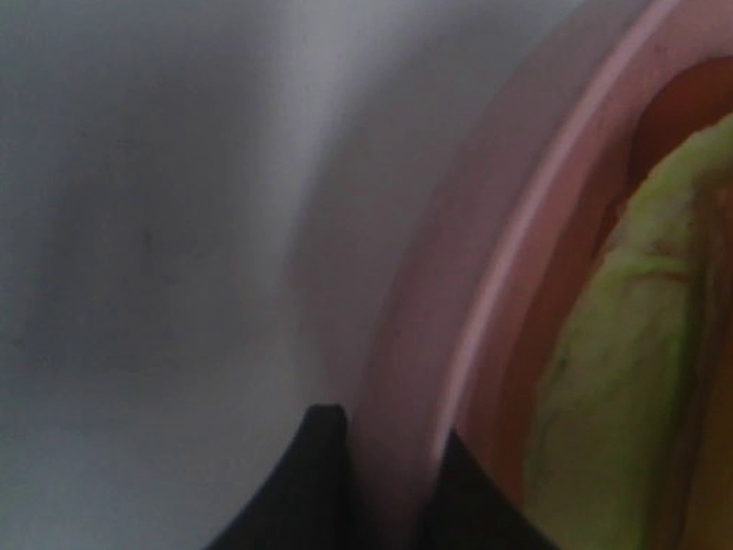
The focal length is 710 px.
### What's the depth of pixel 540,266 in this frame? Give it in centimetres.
12.9 centimetres.

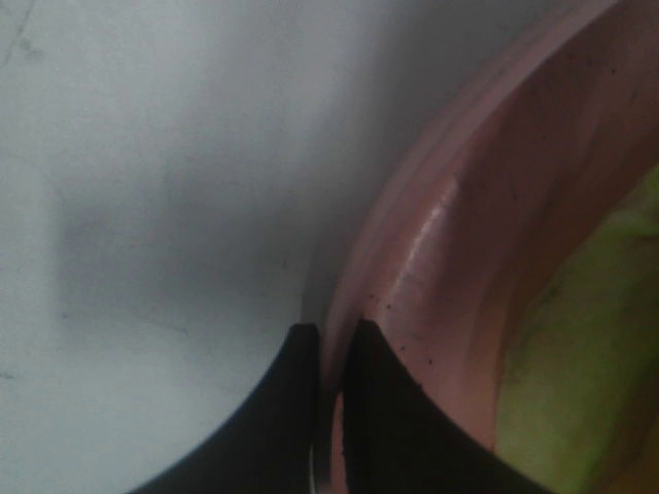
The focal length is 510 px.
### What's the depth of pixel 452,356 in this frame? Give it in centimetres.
13.4 centimetres.

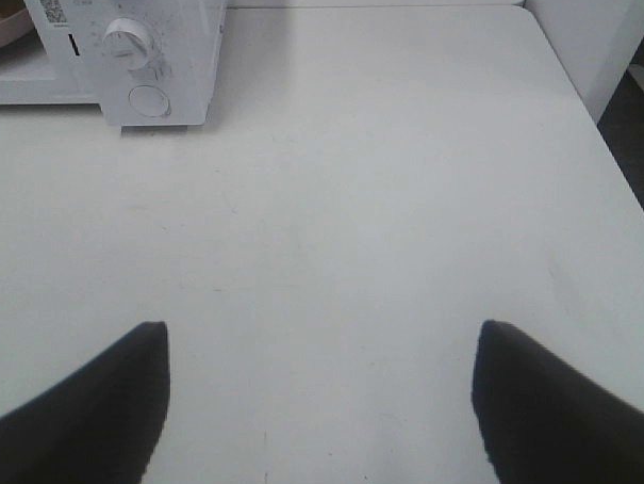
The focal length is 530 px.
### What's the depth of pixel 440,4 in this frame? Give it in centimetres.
67.9 centimetres.

